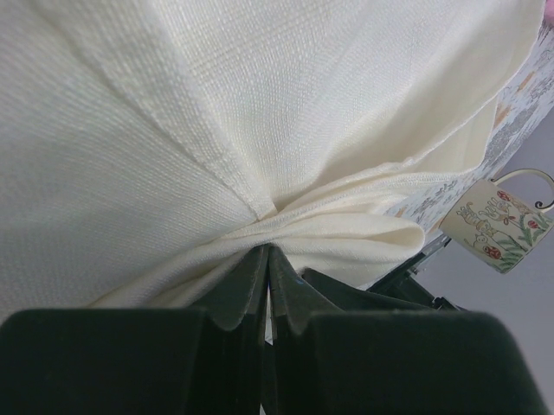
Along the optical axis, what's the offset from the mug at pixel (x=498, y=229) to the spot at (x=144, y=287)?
-0.364 meters
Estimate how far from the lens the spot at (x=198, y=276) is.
0.125 meters
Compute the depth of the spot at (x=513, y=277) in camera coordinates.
0.685 meters
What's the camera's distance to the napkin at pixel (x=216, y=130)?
0.090 meters
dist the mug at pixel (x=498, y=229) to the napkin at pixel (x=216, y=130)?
0.512 meters
